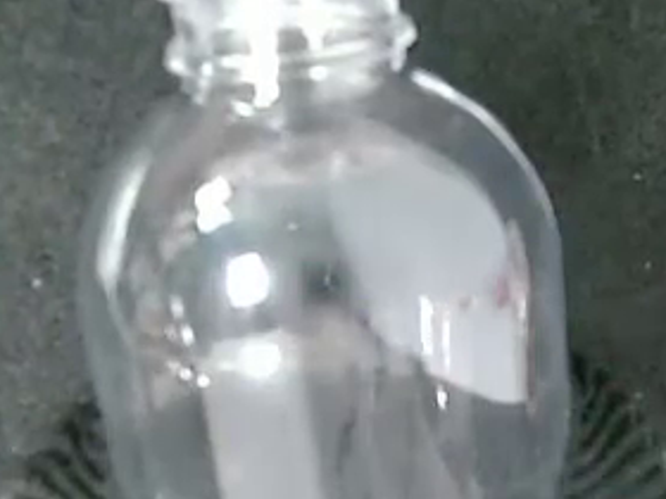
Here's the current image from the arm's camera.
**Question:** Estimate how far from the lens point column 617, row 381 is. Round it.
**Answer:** Point column 617, row 381 sits about 13 centimetres away.

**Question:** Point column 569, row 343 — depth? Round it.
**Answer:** It's roughly 13 centimetres from the lens.

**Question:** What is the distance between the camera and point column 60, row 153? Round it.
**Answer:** 12 centimetres, roughly.

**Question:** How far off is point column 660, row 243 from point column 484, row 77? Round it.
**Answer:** Best guess: 3 centimetres.

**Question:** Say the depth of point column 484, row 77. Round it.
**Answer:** Roughly 12 centimetres from the viewpoint.

